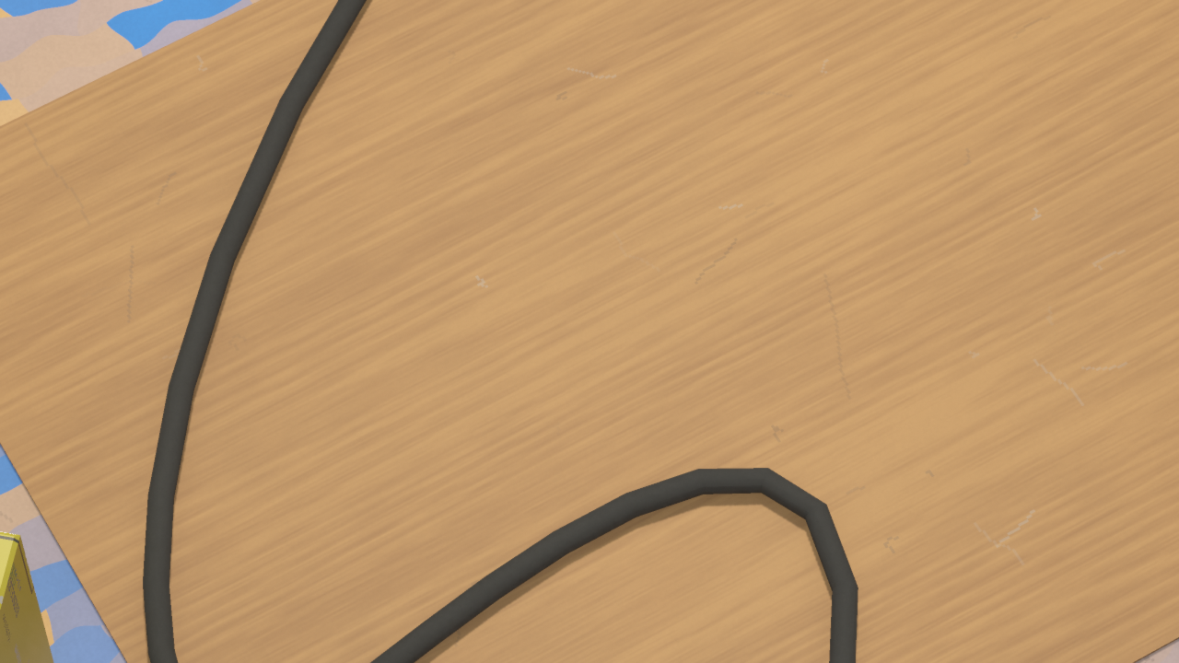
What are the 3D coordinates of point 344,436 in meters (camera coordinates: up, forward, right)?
(-0.020, 0.860, -0.047)

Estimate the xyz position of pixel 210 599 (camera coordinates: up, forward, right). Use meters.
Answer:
(-0.050, 0.844, -0.071)

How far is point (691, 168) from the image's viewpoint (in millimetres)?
887

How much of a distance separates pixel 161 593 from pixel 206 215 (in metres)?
0.084

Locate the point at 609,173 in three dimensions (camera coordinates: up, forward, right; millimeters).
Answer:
(31, 886, 4)

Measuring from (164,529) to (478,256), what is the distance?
0.277 ft

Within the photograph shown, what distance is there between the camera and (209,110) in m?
0.893

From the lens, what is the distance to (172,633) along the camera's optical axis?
83.7cm

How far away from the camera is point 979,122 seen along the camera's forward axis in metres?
0.892

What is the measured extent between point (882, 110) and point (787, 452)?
7.8cm

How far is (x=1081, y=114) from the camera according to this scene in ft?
2.928

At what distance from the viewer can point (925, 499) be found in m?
0.853

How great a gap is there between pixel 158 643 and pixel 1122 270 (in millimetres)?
201

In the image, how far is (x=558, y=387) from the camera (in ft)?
2.836

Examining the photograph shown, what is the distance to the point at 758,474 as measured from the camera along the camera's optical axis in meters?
0.850

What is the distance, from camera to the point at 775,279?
0.875m

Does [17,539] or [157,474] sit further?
[157,474]

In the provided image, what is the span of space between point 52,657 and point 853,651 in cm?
14.8

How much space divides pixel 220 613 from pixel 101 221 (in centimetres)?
8.8

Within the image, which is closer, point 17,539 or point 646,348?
point 17,539
